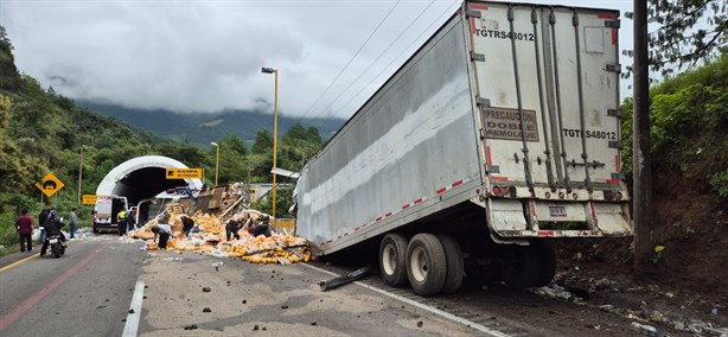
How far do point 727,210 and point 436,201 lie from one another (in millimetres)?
4288

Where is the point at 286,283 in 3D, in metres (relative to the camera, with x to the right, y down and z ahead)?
(-1.49, 2.20, 9.45)

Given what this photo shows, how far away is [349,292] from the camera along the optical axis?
8.33m

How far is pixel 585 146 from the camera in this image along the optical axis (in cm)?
692

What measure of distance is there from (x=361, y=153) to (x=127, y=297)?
16.4 ft

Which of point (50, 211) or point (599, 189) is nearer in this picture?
point (599, 189)

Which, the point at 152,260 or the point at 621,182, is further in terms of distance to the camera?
the point at 152,260

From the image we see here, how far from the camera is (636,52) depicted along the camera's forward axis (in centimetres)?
788

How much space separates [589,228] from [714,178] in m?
2.59

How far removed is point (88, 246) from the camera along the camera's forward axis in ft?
61.6

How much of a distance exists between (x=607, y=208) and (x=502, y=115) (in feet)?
6.63

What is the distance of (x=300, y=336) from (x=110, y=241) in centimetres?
1981

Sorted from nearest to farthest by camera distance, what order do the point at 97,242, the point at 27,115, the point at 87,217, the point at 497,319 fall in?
the point at 497,319 → the point at 97,242 → the point at 87,217 → the point at 27,115

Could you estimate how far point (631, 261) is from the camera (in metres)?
8.30

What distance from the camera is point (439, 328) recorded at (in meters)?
5.74

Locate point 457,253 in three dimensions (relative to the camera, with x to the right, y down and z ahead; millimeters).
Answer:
(1411, 1285, 7465)

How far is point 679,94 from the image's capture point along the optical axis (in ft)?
31.0

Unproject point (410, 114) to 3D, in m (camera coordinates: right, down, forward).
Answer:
(0.78, -0.90, 8.17)

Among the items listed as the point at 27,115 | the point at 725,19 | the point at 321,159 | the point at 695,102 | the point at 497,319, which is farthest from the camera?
the point at 27,115

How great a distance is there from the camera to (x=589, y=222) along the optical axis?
6730 millimetres

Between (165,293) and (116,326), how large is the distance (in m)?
2.32

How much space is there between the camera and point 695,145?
867 cm

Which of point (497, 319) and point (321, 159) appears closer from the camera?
point (497, 319)
